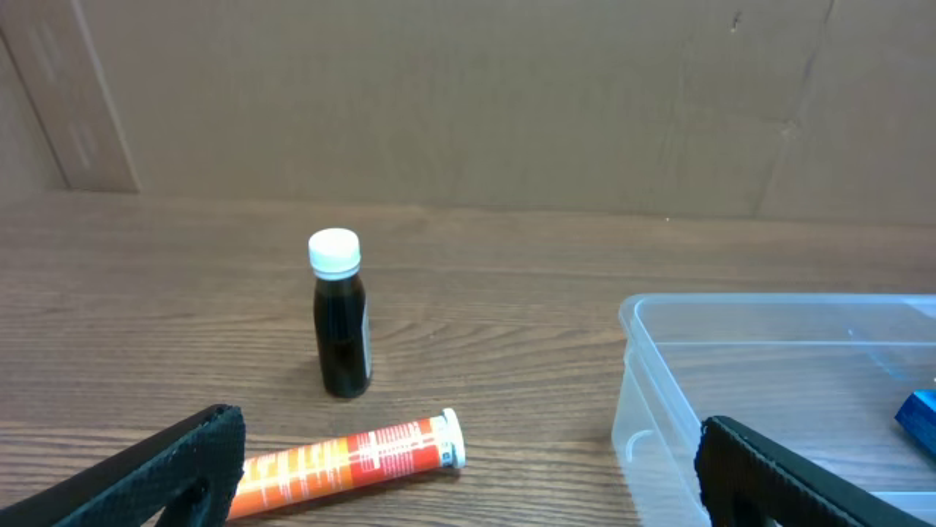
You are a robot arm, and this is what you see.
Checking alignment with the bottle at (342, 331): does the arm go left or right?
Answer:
The bottle at (342, 331) is positioned to the gripper's left.
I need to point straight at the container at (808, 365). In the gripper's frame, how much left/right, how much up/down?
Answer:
Aligning the claw with the container at (808, 365) in the gripper's frame takes 21.0 centimeters to the right and 11.2 centimeters down.
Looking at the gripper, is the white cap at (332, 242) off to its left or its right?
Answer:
Relative to my fingers, the white cap at (332, 242) is on my left.
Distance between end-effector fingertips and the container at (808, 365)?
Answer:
The container at (808, 365) is located 28.9 centimeters from the end effector's fingertips.
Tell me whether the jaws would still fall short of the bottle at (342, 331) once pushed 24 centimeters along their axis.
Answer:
No
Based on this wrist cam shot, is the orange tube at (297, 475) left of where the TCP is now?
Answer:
Yes
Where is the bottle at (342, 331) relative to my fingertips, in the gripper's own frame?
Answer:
The hand-frame displacement from the fingertips to the bottle at (342, 331) is 8.0 centimeters to the left, 9.6 centimeters down and 17.8 centimeters forward.
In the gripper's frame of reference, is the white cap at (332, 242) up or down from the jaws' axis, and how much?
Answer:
For the arm to point straight at the white cap at (332, 242), its up/down shift in the gripper frame is 4.0 centimeters down.
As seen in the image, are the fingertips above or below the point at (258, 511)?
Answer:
The fingertips appear above the point at (258, 511) in the image.
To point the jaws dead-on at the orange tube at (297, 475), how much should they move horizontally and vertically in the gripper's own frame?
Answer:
In the gripper's own frame, pointing the fingers straight at the orange tube at (297, 475) calls for a shift of 9.0 centimeters to the left and 13.4 centimeters down.
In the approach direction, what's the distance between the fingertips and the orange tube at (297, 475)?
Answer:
Only counting the approach direction, the orange tube at (297, 475) is forward of the fingertip plane by 10.2 centimeters.
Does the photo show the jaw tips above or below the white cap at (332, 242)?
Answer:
In the photo, the jaw tips are below the white cap at (332, 242).
